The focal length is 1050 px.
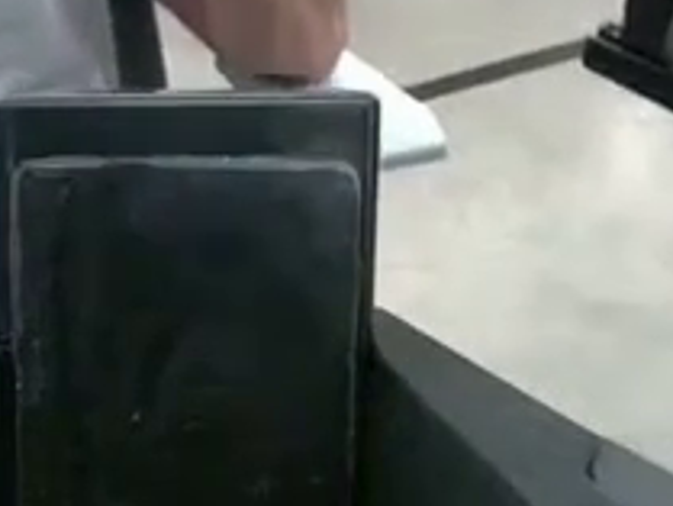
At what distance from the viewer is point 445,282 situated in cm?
176.8

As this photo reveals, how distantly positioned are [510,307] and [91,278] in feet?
5.45

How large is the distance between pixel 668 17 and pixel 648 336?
3.905 ft

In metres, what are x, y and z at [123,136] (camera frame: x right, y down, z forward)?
(-0.018, -0.010, 0.090)

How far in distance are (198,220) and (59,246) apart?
12mm

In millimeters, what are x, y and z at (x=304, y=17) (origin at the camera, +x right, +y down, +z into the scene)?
(-21, -147, 664)

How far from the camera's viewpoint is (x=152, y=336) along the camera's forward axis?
0.09m

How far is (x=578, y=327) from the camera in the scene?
169.9 cm

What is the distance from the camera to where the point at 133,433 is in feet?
0.30

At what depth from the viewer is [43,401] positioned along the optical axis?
0.09 meters

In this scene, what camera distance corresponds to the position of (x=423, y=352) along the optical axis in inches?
3.90

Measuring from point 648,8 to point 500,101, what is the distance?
1.71 m

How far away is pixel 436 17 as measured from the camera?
2.54 m

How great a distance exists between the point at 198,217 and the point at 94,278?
0.01 meters

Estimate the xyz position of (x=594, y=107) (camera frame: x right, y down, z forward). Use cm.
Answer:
(49.2, -29.2, 224.4)

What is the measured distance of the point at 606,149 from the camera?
2120mm

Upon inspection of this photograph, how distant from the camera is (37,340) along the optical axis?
90 millimetres

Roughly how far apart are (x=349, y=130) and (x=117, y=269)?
0.078ft
